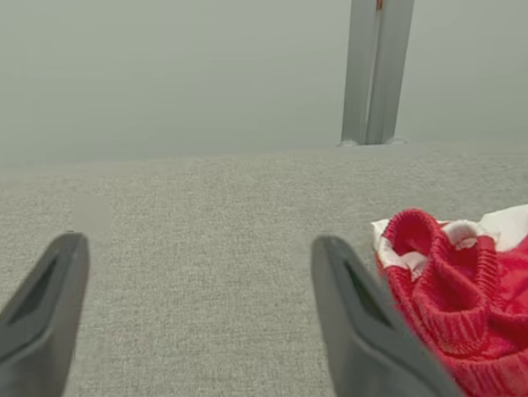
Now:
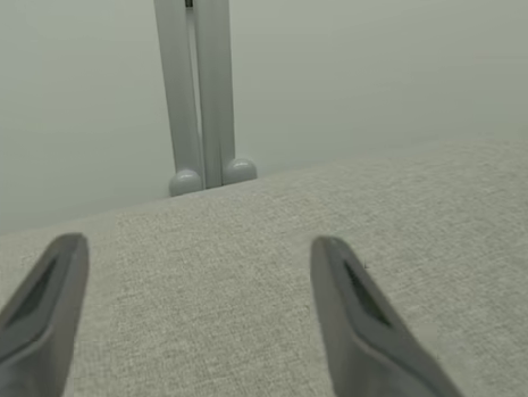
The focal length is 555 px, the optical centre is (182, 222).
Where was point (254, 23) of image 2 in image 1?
[432, 26]
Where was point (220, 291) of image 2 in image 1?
[394, 194]
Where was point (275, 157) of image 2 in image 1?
[428, 143]
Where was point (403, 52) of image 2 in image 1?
out of view
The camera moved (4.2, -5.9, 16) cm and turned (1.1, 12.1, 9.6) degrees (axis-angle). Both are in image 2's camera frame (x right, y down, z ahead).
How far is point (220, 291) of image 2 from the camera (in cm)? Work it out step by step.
Match in image 1: (394, 194)
Lens distortion: small
Corrected for the turn = (394, 194) rotated by (-1.1, -12.1, -9.6) degrees = (262, 182)
Disparity in y = 182 - 291 = -109 px
Pixels from centre = 182 - 222 = -40 px
Depth = (focal length * move down - pixels from centre * move ahead) / disparity = (555 * (-5.9) - (-40) * 16) / (-109) = (-3274.5 - (-640)) / (-109) = -2634.5 / (-109) = 24.2 cm
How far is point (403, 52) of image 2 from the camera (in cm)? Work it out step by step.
Match in image 1: out of view, so can't triangulate
Depth by eye ~ 65.2 cm
